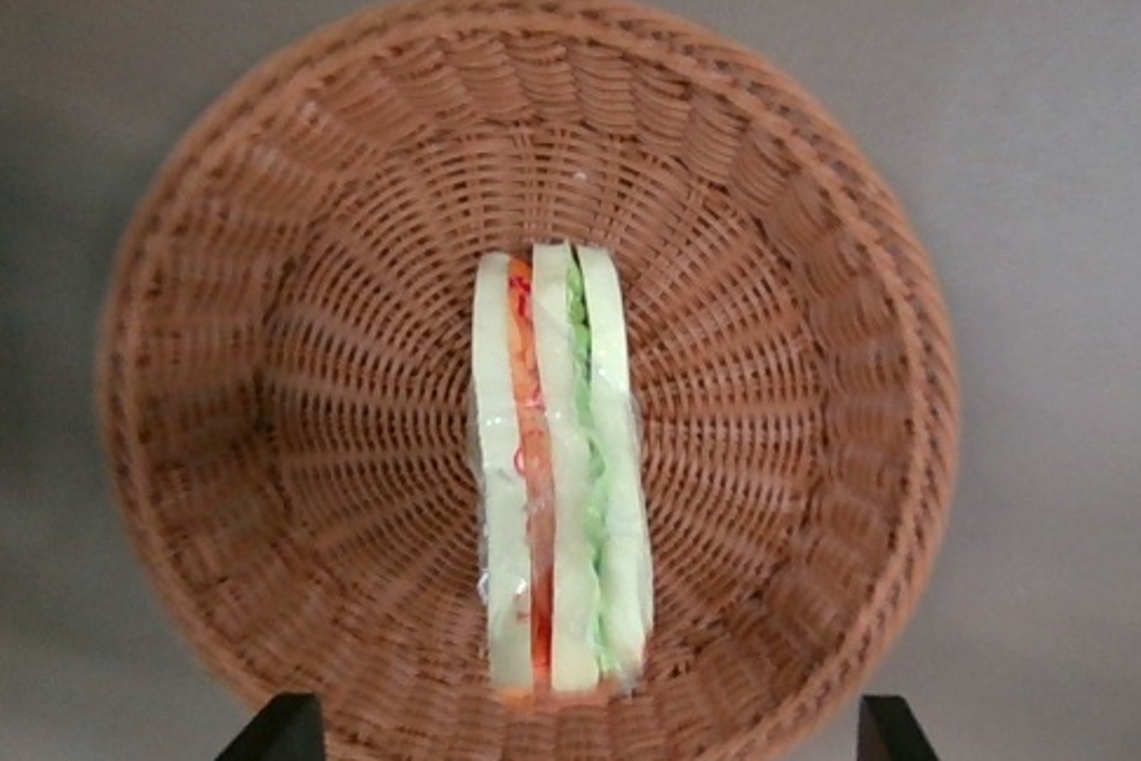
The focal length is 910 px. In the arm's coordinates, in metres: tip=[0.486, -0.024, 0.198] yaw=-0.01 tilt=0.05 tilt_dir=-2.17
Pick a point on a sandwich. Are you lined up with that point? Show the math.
Sandwich: at (562, 473)
Going straight down, the gripper lands at: (639, 489)
Offset right in the image ≈ -0.024 m
Offset up in the image ≈ 0.008 m
Image right, in the arm's axes = (cos(yaw), sin(yaw)) = (cos(-0.01), sin(-0.01)) = (1.000, -0.010)
Image up, in the arm's axes = (-sin(yaw), cos(yaw)) = (0.010, 1.000)
Move = offset right · image right + offset up · image up = -0.024 · (1.000, -0.010) + 0.008 · (0.010, 1.000) = (-0.024, 0.008) m
Target = tip + move = (0.486, -0.024) + (-0.024, 0.008) = (0.462, -0.016) m
Distance to move = √((-0.024)² + 0.008²) = 0.025 m
Lined up (within 0.02 m)? 0.025 ≥ 0.02, so no
